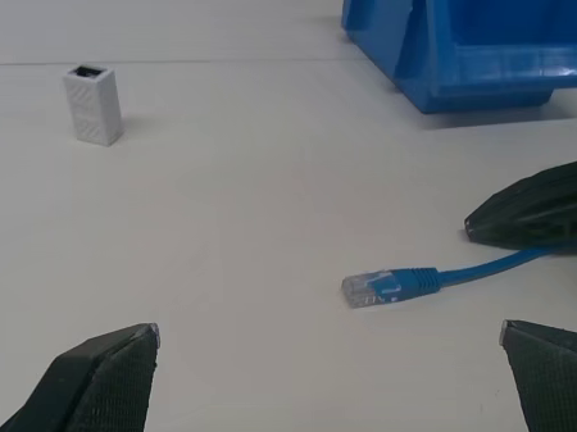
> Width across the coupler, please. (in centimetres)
2.3 cm.
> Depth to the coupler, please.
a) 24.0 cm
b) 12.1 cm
a
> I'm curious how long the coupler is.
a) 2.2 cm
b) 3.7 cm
b
